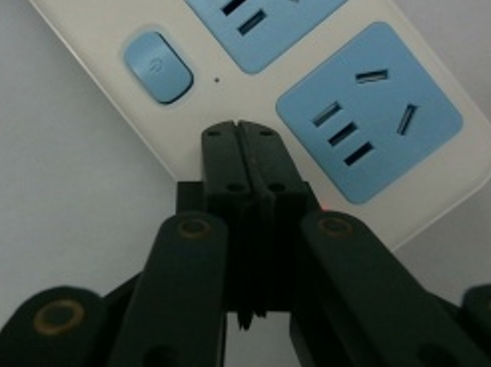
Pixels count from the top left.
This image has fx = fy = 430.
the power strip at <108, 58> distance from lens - 112 millimeters.
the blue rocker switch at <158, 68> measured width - 12 millimeters.
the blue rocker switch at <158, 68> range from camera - 109 millimeters.
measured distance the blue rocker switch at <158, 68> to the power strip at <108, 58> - 14 millimeters.
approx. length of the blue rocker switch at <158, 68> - 19 millimeters.
